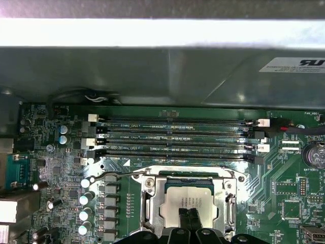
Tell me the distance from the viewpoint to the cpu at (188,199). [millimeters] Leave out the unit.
172

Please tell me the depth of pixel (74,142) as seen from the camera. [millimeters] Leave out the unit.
185

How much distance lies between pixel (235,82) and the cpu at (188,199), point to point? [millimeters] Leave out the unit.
111

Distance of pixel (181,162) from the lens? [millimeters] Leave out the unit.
180

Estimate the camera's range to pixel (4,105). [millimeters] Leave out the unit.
140

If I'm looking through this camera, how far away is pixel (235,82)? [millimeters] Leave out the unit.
104

